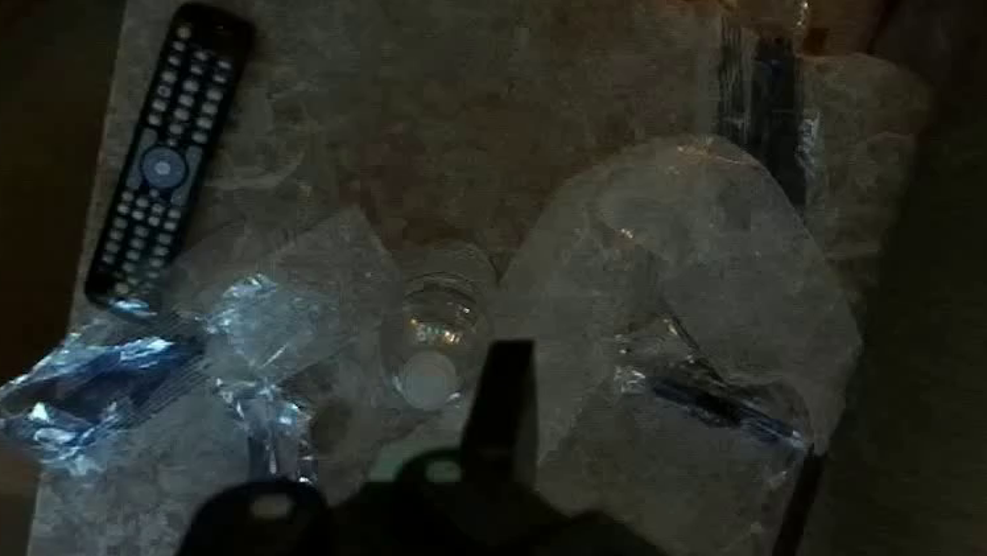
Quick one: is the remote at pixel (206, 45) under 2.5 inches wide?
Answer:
yes
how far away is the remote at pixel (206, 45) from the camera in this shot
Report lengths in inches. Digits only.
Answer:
23.6
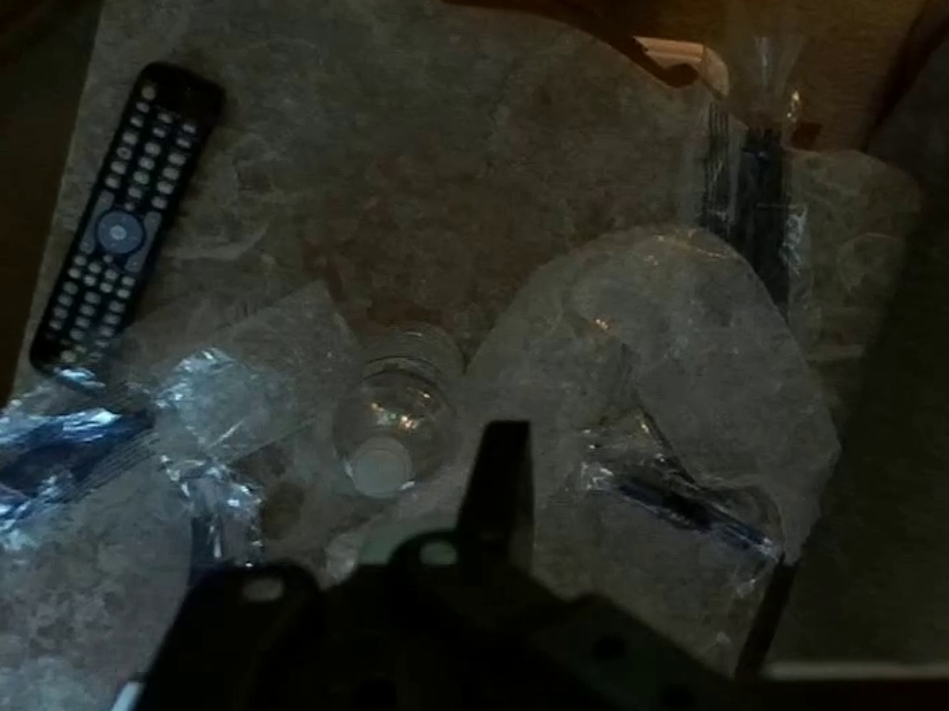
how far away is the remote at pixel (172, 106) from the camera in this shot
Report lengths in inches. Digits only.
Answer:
23.0
